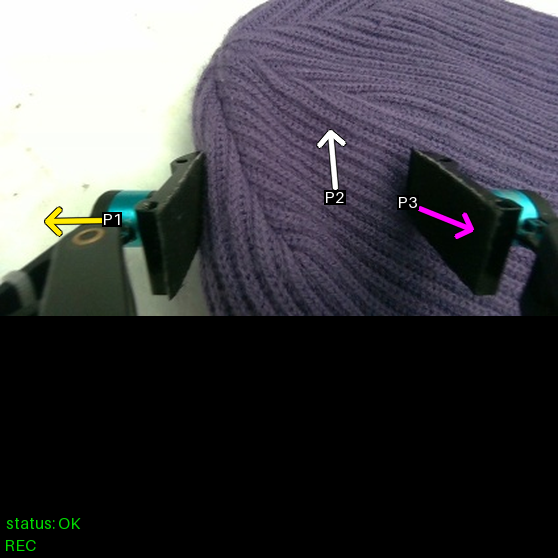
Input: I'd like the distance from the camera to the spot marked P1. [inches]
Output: That's 4.0 in.
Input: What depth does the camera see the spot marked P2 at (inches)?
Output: Roughly 3.8 in.
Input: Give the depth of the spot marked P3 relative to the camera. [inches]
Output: Maybe 2.7 in.
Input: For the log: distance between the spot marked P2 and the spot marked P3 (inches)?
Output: Somewhere around 1.9 in.
